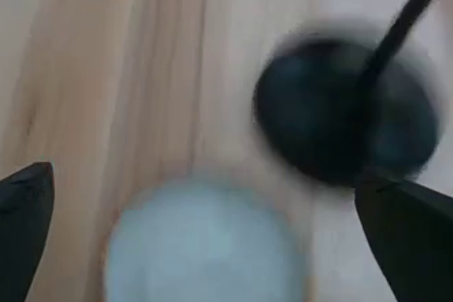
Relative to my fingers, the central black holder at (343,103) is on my right.
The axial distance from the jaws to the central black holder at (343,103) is 5.2 centimetres.
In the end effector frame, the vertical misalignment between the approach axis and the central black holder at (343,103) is 0.2 centimetres up.
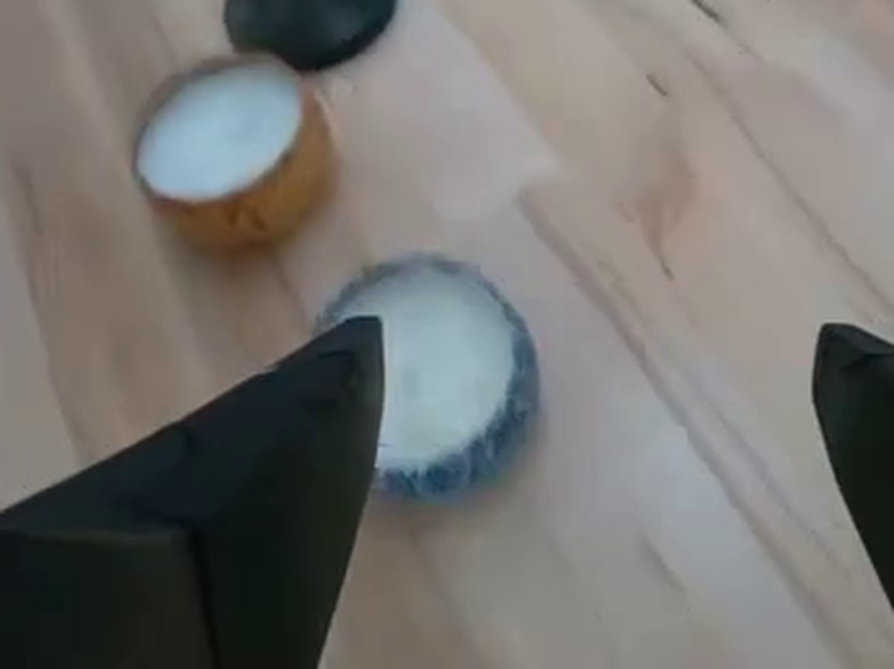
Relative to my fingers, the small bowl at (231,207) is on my left.
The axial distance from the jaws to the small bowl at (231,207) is 14.0 centimetres.
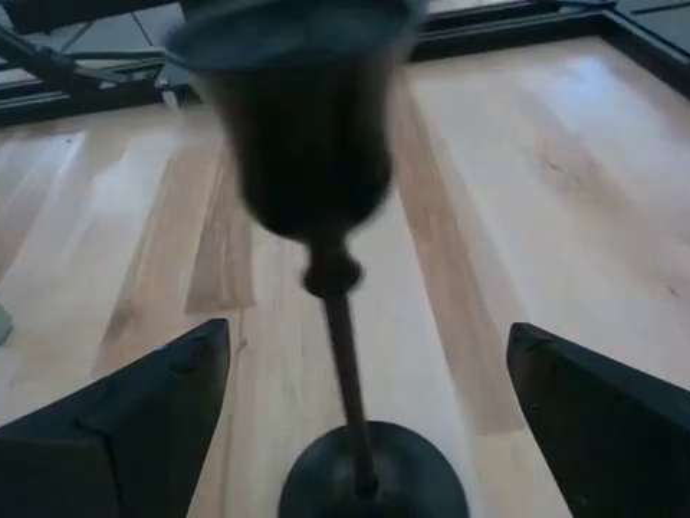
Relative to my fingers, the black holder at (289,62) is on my left.
